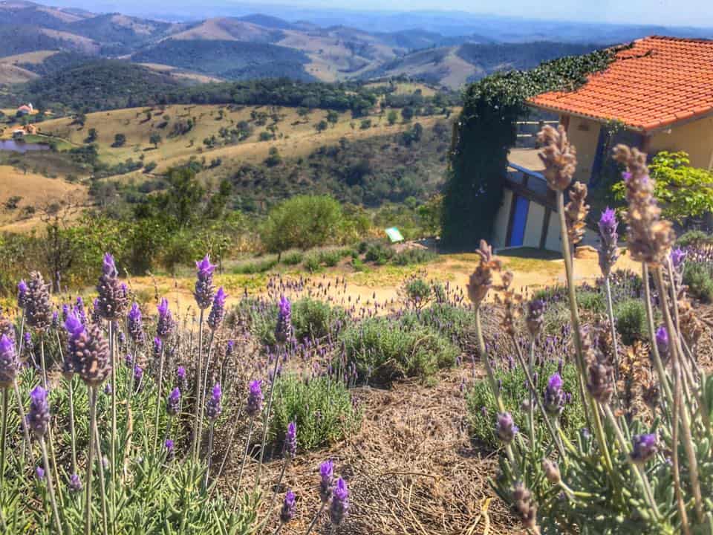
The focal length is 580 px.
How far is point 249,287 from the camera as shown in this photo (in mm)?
10320

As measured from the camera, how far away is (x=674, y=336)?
46.6 inches

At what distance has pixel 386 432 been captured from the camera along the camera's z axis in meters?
3.56

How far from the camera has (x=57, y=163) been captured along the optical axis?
73562 millimetres

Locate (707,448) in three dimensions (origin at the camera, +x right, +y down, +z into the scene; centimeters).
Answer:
(96, 49, 159)

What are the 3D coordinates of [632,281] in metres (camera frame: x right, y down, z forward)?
(3.57, 0.19, 7.54)

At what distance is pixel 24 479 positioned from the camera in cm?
240

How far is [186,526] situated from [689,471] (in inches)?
62.5

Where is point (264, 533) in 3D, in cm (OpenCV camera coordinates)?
(-42, 120, 264)

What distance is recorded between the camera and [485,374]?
4352 mm

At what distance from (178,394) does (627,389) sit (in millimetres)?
1772

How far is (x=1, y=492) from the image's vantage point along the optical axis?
2.06 m

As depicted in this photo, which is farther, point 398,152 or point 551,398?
point 398,152

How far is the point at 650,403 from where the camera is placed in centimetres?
190

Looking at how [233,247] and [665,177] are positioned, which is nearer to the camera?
[665,177]

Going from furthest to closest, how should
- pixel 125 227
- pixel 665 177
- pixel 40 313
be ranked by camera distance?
pixel 125 227 → pixel 665 177 → pixel 40 313

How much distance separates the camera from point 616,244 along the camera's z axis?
6.88 ft

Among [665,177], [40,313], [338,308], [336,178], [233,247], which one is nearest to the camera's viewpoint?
[40,313]

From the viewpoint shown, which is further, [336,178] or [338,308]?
[336,178]

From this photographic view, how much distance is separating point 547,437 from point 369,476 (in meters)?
0.89

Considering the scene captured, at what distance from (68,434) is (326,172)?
2696 inches

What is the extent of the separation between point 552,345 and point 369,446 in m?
1.80

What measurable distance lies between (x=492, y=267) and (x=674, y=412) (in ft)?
1.67
